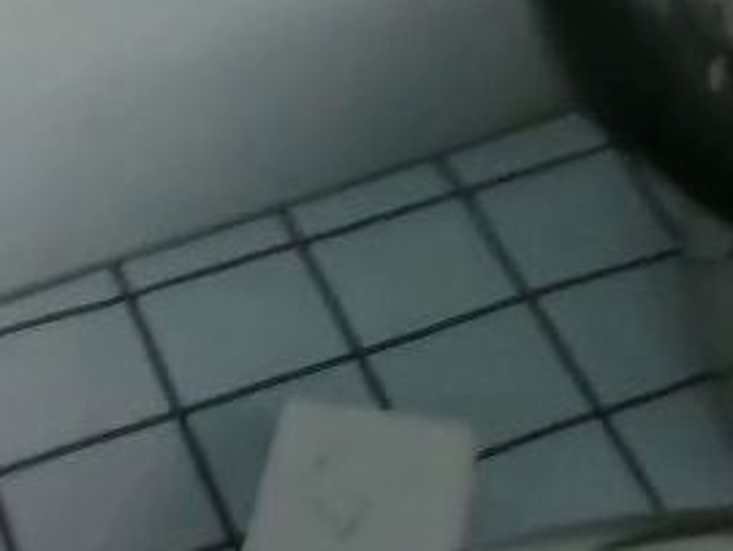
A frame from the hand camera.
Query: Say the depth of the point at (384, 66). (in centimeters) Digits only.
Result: 44.5
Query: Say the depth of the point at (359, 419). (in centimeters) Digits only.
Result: 38.8
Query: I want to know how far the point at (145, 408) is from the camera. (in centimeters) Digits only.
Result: 42.4
